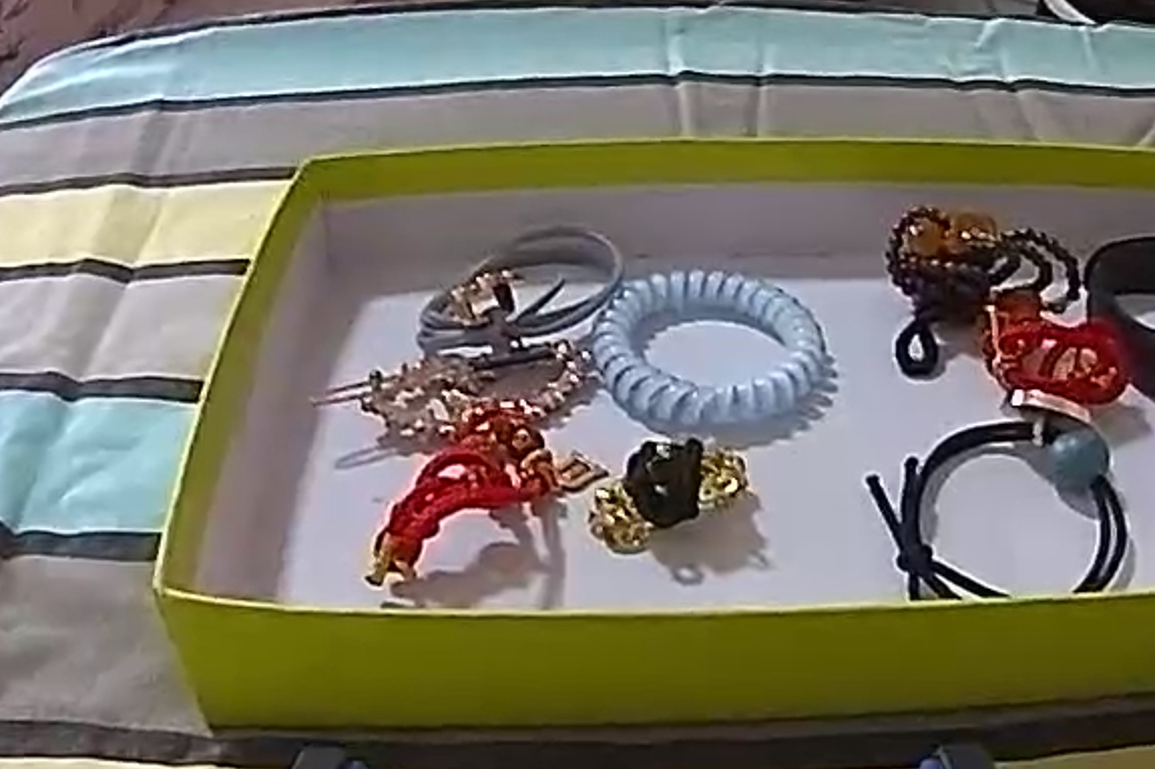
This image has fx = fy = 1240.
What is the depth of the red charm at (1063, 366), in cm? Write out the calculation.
Physical size ≈ 3.5 cm
Opposite edges: (985, 332), (1123, 392)
Size in pixels = √((1123 - 985)² + (392 - 332)²) = 150 px
Distance from the camera = focal length · physical size / size in pixels = 1240 · 3.5 / 150 = 28.9 cm
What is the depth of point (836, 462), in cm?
25.9
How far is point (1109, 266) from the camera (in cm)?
29.9
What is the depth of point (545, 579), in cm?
23.4
